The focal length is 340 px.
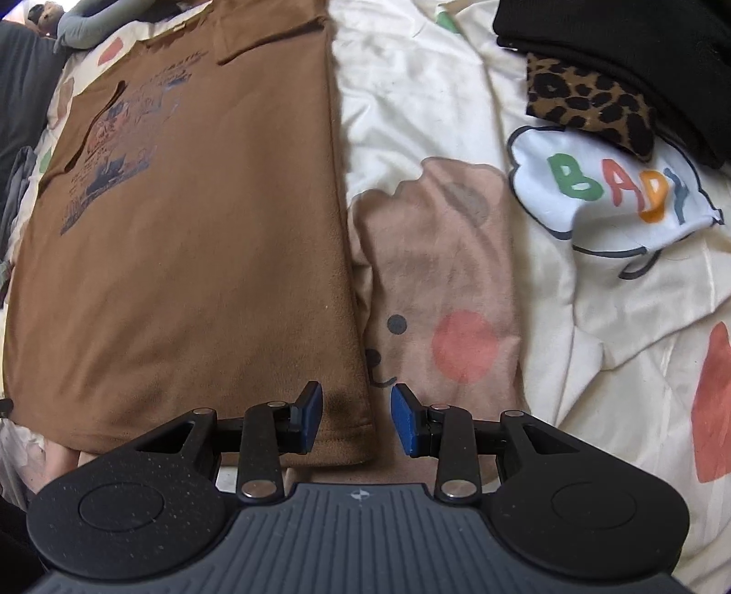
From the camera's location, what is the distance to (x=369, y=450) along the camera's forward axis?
150 millimetres

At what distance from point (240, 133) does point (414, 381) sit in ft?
0.702

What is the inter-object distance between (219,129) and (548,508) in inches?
11.74

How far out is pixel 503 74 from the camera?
0.180 meters

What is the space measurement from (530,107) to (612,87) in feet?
0.202

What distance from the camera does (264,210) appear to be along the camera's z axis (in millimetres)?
192

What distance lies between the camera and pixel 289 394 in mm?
162

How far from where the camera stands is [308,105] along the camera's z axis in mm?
211

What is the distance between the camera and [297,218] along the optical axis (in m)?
0.184

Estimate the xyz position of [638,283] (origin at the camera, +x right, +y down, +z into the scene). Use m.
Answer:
(0.145, -0.012, 0.135)

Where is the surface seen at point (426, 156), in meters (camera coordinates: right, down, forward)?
(0.035, -0.083, 0.174)

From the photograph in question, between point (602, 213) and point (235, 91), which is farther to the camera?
point (235, 91)

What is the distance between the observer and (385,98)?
200mm

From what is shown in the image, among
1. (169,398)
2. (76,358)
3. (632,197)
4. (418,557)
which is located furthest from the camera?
(76,358)

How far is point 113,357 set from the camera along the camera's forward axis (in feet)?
0.651

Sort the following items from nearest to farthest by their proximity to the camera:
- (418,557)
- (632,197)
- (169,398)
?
(418,557) < (632,197) < (169,398)

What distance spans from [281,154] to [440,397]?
176 mm

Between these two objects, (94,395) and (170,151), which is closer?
(94,395)

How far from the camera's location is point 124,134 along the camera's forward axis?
0.289 metres

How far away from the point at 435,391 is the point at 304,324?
72 millimetres

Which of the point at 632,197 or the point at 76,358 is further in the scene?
the point at 76,358

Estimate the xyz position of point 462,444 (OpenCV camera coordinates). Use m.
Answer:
(0.021, 0.030, 0.067)
